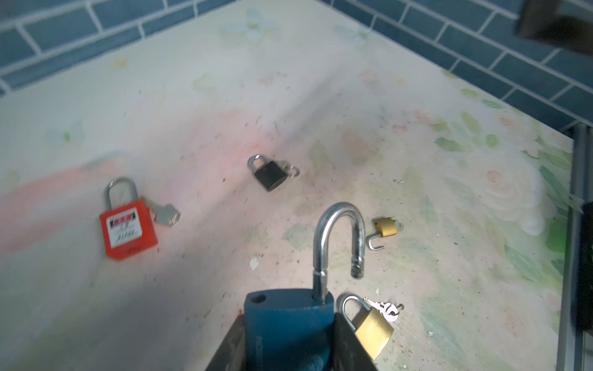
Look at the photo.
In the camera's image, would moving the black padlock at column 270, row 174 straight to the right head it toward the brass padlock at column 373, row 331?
yes

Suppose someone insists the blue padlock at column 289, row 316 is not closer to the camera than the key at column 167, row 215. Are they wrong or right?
wrong

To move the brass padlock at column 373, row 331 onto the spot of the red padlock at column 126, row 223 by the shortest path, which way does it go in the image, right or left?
left

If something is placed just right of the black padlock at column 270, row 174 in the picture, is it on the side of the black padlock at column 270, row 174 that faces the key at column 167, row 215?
no

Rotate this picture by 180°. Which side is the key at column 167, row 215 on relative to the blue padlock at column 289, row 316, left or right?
right

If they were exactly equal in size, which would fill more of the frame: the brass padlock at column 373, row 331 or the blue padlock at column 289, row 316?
the blue padlock

